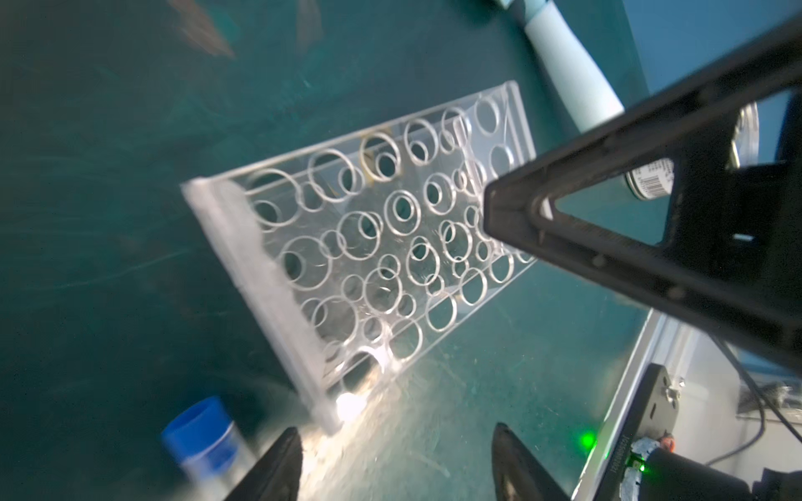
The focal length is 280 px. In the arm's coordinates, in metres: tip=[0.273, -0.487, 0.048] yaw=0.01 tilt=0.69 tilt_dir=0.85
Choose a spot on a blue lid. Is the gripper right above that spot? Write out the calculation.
Blue lid: at (196, 430)
Going straight down, the gripper lands at: (354, 395)
Error right in the picture ≈ -0.057 m
Error up in the picture ≈ 0.003 m
Picture right, in the arm's axes = (cos(yaw), sin(yaw)) = (cos(0.01), sin(0.01)) = (1.000, 0.010)
Picture up, in the arm's axes = (-sin(yaw), cos(yaw)) = (-0.010, 1.000)
Move = error right × picture right + error up × picture up = -0.057 × (1.000, 0.010) + 0.003 × (-0.010, 1.000) = (-0.057, 0.002) m
Target = tip + move = (0.273, -0.487) + (-0.057, 0.002) = (0.216, -0.485) m
Distance to move = √((-0.057)² + 0.002²) = 0.057 m
Lined up (within 0.02 m)? 0.057 ≥ 0.02, so no
